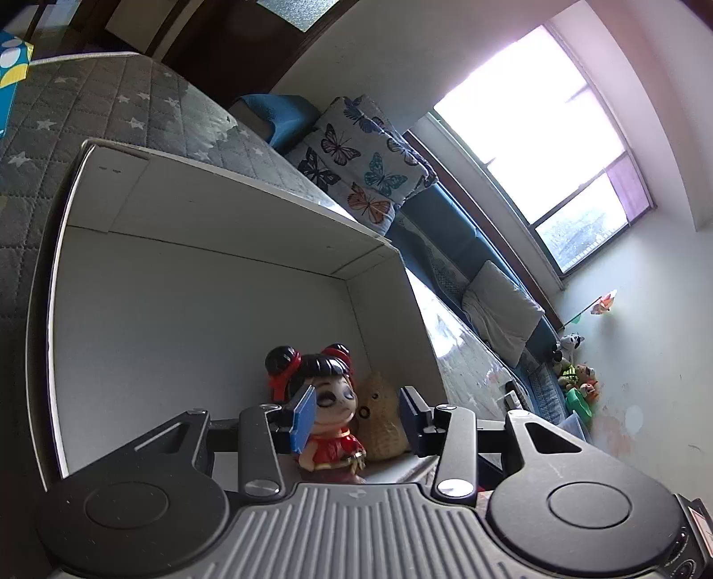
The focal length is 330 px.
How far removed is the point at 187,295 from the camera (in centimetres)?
19.0

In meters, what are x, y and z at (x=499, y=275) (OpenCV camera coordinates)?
(0.894, -0.258, 1.989)

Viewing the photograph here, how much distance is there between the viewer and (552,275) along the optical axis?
2.752 meters

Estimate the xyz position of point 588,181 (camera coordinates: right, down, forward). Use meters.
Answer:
(2.062, -1.215, 2.309)

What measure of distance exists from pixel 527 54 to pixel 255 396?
2.983 m

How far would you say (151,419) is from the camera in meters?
0.142

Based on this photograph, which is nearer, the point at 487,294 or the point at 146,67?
the point at 146,67

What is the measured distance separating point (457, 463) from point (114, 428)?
15.1 cm

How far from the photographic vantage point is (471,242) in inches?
76.80

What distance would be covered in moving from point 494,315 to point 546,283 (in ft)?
4.015

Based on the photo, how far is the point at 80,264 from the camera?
0.135m

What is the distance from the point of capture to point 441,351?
1.674 ft

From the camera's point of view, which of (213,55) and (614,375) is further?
(614,375)

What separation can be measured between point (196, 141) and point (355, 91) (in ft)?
5.425

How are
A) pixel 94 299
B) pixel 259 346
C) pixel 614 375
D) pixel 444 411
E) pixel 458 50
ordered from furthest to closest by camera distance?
pixel 614 375
pixel 458 50
pixel 259 346
pixel 94 299
pixel 444 411

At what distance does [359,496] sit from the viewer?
0.060m

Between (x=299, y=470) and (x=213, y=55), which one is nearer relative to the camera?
(x=299, y=470)

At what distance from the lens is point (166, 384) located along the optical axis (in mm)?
158

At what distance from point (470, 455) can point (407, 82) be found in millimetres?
2022

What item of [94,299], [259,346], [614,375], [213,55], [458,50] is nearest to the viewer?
[94,299]

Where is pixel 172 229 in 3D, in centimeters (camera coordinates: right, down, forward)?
(-11.6, -5.4, 18.0)

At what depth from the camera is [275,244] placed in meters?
0.243

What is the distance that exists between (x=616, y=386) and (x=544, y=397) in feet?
1.907
